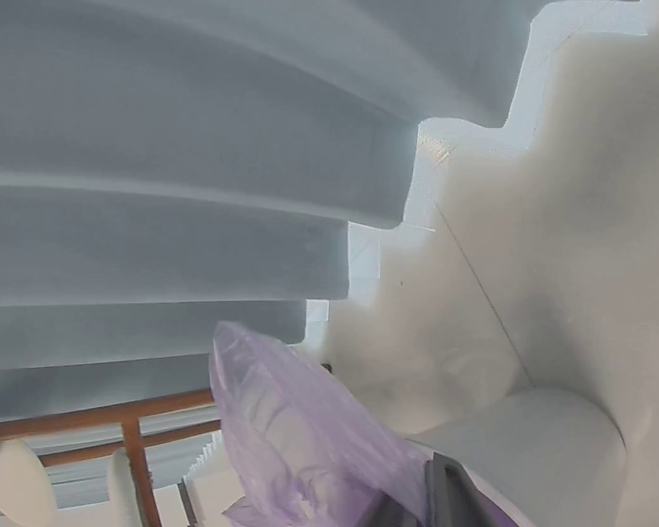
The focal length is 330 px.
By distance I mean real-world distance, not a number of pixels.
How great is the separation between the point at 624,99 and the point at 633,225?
0.14 m

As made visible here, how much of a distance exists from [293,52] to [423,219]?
0.29m

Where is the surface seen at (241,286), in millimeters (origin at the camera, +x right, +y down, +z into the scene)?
(-123, 31, 474)

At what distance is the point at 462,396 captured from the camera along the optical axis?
409mm

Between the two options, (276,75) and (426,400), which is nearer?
(276,75)

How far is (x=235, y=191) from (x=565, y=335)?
37.9 centimetres

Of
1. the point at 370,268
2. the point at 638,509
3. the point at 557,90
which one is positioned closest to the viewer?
the point at 638,509

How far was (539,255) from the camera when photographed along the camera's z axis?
32.5 cm

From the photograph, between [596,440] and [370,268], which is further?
[370,268]

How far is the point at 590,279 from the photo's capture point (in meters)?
0.27

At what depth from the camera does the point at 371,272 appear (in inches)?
22.95

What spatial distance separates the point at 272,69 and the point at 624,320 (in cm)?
43.9

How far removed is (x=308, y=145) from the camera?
0.36 m

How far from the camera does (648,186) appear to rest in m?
0.22

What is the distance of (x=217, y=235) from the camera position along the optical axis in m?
0.45

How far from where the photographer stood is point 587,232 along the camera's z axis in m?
0.28

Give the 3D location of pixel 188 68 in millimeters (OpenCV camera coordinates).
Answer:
(-136, -174, 284)

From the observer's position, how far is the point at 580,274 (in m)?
0.28

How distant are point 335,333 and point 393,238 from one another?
25.3 cm

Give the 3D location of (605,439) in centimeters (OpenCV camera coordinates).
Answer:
(23.8, 15.9, 20.0)

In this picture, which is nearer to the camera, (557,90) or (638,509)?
(638,509)

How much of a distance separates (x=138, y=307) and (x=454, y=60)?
0.55 m

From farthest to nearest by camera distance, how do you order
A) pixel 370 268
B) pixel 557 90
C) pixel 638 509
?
pixel 370 268, pixel 557 90, pixel 638 509
